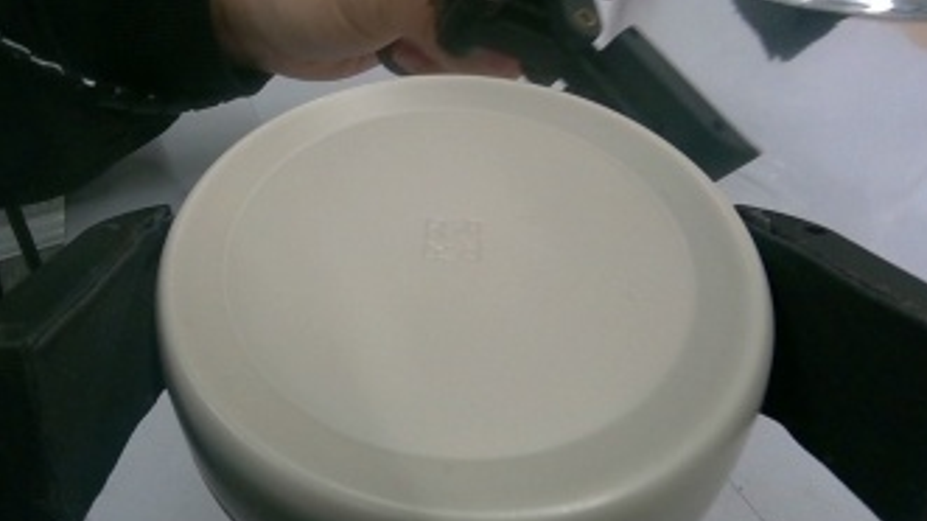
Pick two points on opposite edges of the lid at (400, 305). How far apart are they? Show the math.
Actual size ~ 7.3 cm
Edges: (158, 305), (771, 305)
Size in pixels = 771 - 158 = 613 px
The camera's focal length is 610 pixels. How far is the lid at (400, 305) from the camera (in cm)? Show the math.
Distance from the camera = focal length * actual size / size in pixels = 610 * 7.3 / 613 = 7.3 cm
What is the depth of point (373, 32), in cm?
19.5
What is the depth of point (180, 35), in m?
0.224
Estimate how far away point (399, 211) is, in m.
0.083
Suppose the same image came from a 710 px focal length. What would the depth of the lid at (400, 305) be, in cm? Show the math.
Distance from the camera = focal length * actual size / size in pixels = 710 * 7.3 / 613 = 8.5 cm
